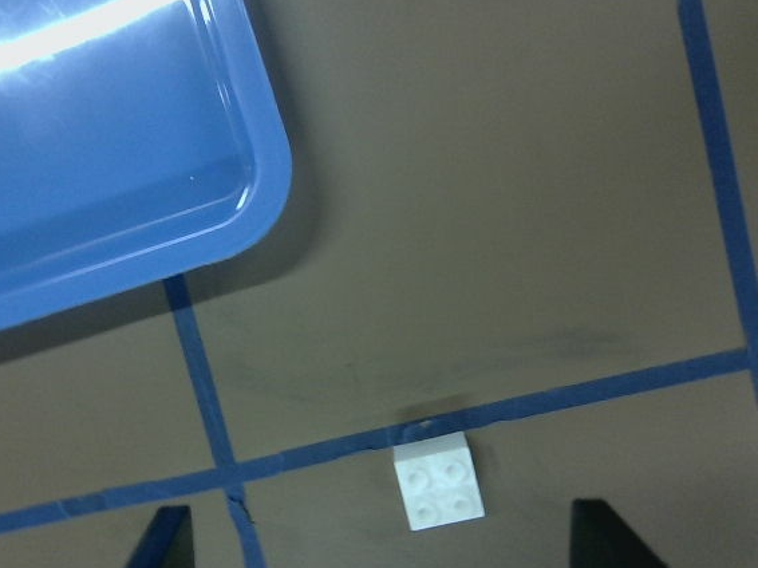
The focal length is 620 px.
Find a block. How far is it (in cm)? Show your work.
Position in the image: (434, 468)
Opposite edges: (428, 440), (447, 522)
Apparent size = sqrt((447 - 428)^2 + (522 - 440)^2) = 84 px
Physical size: about 3.5 cm
Distance from the camera = focal length * physical size / apparent size = 620 * 3.5 / 84 = 25.8 cm
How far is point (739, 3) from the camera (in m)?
0.250
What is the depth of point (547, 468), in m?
0.279
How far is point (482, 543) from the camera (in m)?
0.286
